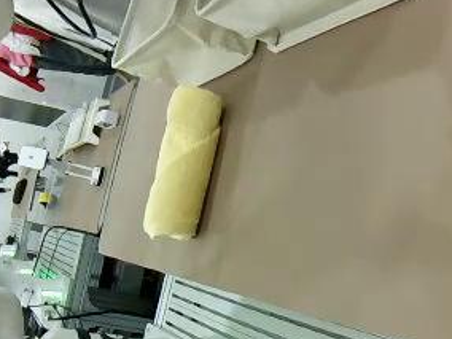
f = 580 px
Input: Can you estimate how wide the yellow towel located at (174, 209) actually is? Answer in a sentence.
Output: In reality, the yellow towel located at (174, 209) is 3.0 in wide.
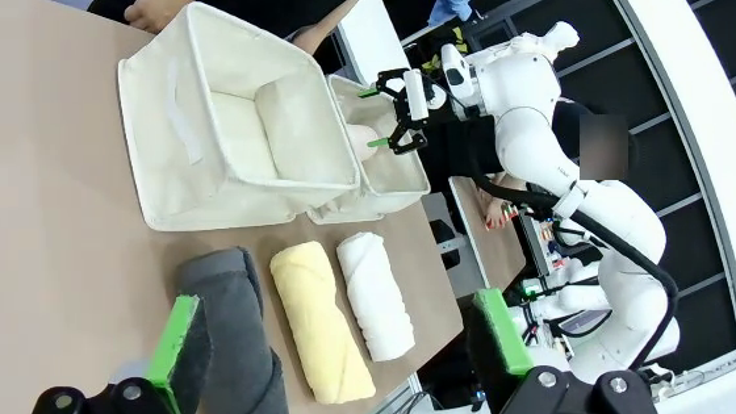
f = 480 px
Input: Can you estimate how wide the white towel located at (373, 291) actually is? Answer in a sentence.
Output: In reality, the white towel located at (373, 291) is 3.3 in wide.
